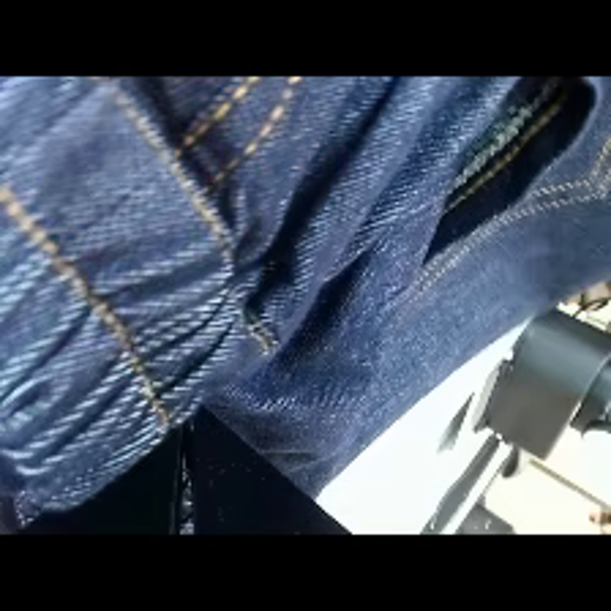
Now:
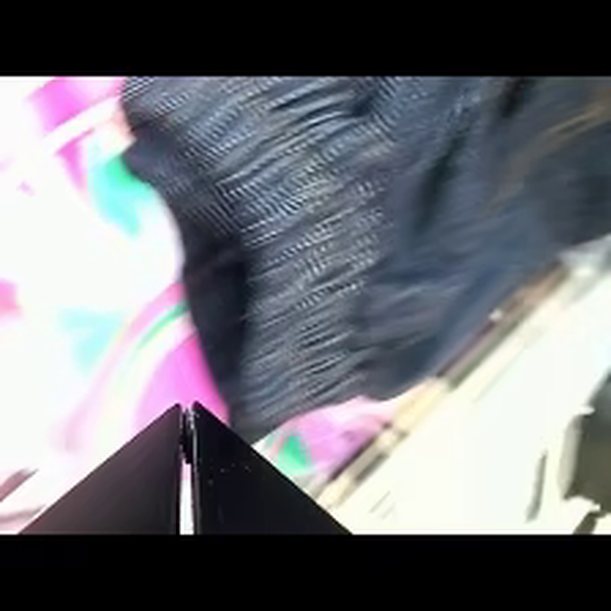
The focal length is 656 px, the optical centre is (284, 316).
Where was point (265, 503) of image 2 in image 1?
on the gripper
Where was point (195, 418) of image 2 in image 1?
on the gripper
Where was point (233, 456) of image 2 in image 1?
on the gripper
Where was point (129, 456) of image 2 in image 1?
on the gripper
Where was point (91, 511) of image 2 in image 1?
on the gripper
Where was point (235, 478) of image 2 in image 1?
on the gripper
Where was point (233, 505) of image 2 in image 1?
on the gripper
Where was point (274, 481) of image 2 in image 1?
on the gripper
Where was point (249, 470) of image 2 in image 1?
on the gripper
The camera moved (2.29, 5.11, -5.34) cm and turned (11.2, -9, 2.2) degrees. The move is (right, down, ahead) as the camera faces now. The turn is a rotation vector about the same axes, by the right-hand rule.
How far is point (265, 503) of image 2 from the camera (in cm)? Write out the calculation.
In image 1: it moves with the camera, so can't triangulate
Estimated depth ≈ 10.8 cm
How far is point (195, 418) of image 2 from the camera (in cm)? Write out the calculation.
In image 1: it moves with the camera, so can't triangulate
Estimated depth ≈ 14.9 cm
